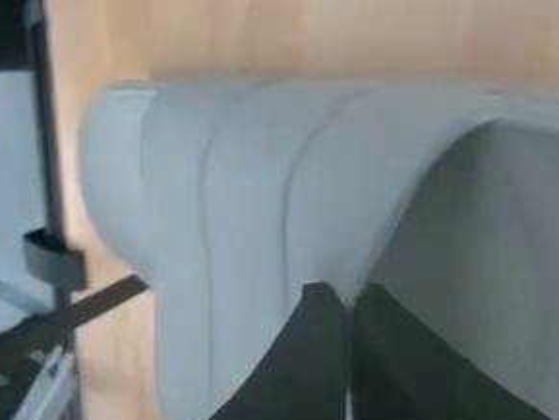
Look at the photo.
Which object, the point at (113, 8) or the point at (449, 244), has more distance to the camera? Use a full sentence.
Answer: Checking the point at (113, 8) against the point at (449, 244), the farther from the camera turns out to be the point at (113, 8).
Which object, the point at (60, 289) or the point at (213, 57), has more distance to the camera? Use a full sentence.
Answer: Checking the point at (60, 289) against the point at (213, 57), the farther from the camera turns out to be the point at (60, 289).
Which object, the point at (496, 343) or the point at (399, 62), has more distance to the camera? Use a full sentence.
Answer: Checking the point at (496, 343) against the point at (399, 62), the farther from the camera turns out to be the point at (399, 62).
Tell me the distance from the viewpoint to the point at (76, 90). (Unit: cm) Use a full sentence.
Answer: Looking through the camera, the point at (76, 90) is about 35.8 cm away.
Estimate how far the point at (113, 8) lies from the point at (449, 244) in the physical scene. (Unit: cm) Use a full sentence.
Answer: Between the point at (449, 244) and the point at (113, 8), the distance is 24.5 cm.
